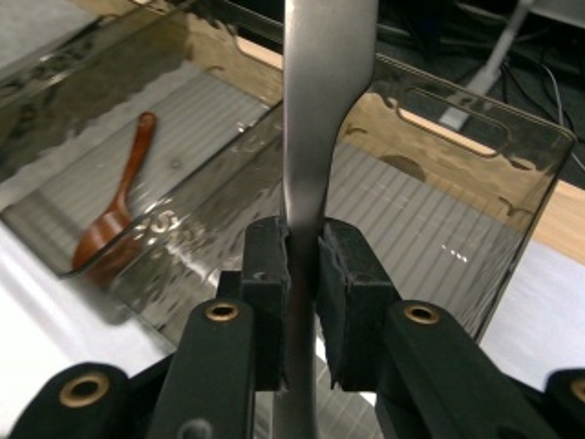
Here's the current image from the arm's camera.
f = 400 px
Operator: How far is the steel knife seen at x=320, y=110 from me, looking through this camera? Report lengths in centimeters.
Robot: 9.5 centimeters
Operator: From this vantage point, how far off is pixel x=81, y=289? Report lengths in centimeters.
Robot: 20.7 centimeters
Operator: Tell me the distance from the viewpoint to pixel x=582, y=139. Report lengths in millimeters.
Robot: 1380 millimeters
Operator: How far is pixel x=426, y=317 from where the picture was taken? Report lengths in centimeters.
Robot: 7.3 centimeters
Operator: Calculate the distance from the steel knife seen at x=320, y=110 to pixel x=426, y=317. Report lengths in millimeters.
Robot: 51 millimeters
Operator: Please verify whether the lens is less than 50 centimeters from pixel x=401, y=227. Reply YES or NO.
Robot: YES
